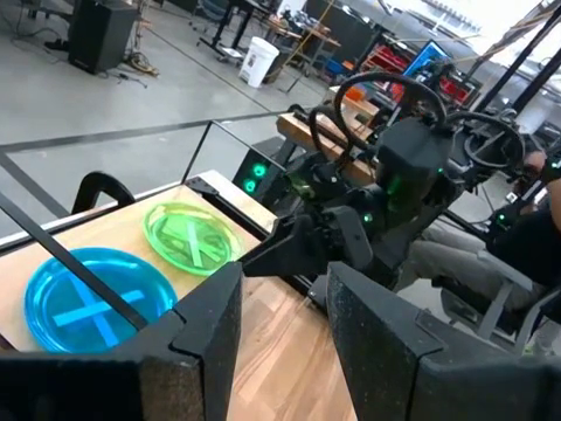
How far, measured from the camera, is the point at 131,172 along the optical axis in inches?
89.73

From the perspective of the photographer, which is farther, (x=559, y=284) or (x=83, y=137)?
(x=83, y=137)

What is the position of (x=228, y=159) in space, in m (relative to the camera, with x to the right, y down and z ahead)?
(-0.434, -0.419, 3.109)

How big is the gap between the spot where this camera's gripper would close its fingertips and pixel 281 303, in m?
0.544

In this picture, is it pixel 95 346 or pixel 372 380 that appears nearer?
pixel 372 380

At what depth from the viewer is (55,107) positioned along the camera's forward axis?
243.8 cm

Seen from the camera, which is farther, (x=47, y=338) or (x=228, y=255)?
(x=228, y=255)

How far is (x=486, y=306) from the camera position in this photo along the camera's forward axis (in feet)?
5.841

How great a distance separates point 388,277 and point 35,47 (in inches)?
142.99

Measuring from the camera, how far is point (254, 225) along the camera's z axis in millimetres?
754

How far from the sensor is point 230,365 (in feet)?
0.274

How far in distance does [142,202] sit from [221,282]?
0.534 metres

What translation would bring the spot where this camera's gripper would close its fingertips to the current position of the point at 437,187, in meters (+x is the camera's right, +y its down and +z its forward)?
(0.160, -0.044, 0.294)

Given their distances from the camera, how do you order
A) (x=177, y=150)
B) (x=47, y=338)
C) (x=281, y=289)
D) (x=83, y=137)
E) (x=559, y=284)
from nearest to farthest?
(x=47, y=338) → (x=281, y=289) → (x=559, y=284) → (x=83, y=137) → (x=177, y=150)

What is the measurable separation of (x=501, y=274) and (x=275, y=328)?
151.8 cm

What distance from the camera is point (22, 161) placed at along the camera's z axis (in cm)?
184.7

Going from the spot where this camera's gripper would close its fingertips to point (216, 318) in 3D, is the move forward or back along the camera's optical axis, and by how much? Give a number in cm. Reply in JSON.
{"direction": "back", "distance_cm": 4.1}

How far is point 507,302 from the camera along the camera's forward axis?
1.770m

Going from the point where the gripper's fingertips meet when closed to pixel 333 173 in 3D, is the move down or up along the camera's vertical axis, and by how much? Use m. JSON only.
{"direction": "up", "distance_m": 0.057}

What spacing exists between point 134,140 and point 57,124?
497 mm

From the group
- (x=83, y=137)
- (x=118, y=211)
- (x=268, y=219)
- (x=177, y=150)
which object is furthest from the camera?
(x=177, y=150)

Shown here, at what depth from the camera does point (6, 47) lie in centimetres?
278.0

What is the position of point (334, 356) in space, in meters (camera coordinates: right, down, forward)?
(0.085, 0.230, 0.602)

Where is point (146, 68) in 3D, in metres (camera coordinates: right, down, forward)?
(-1.386, -1.469, 3.825)

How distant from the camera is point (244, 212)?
2.566 ft

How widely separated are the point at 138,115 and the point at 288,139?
66.41 inches

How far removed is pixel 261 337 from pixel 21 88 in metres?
2.730
